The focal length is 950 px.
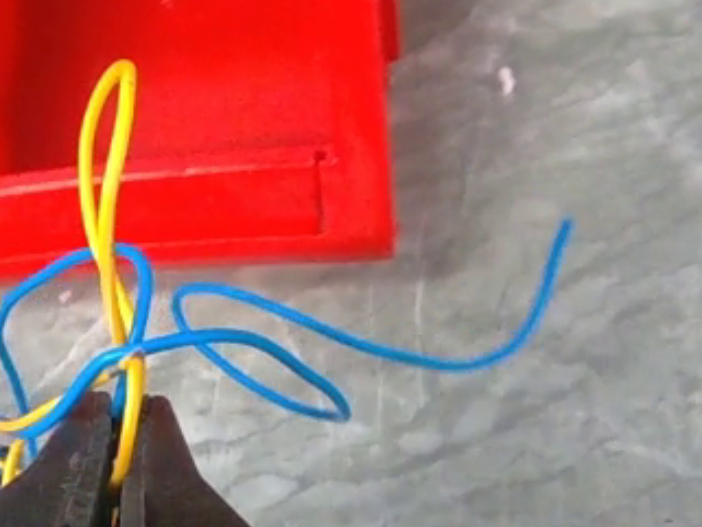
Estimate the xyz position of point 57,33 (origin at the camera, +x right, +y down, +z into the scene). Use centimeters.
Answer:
(-8.8, -6.9, 27.4)

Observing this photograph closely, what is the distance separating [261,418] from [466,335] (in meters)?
0.054

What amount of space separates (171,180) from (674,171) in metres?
0.122

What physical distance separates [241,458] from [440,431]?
0.159 ft

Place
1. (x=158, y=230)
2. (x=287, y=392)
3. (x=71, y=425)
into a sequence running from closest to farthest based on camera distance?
(x=71, y=425), (x=158, y=230), (x=287, y=392)

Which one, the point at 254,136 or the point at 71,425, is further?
the point at 254,136

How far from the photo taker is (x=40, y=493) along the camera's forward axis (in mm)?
94

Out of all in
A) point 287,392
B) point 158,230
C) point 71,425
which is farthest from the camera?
point 287,392

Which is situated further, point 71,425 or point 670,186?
point 670,186

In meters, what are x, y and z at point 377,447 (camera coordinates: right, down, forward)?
(0.005, 0.044, 0.234)

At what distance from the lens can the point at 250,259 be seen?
222 millimetres

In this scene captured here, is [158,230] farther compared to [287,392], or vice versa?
[287,392]

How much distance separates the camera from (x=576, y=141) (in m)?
0.253

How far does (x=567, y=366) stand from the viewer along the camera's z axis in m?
0.236

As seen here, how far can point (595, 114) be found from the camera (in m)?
0.255

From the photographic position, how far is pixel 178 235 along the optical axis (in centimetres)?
21.8

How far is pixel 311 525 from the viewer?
0.229m

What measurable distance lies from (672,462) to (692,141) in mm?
78

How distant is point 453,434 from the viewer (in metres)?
0.234

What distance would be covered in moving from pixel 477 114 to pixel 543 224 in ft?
0.111

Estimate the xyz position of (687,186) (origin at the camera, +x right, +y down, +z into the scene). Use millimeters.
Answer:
(78, -18, 247)

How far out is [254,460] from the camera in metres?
0.235

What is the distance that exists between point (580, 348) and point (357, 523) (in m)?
0.067
